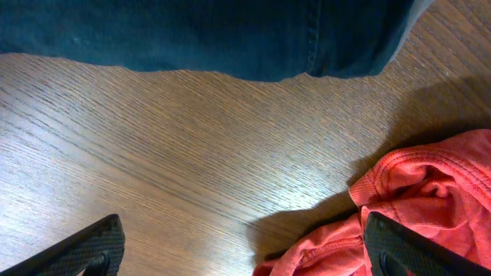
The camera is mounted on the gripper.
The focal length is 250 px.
| fingertip-to-wrinkled orange cloth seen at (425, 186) distance (cm) | 13.2 |
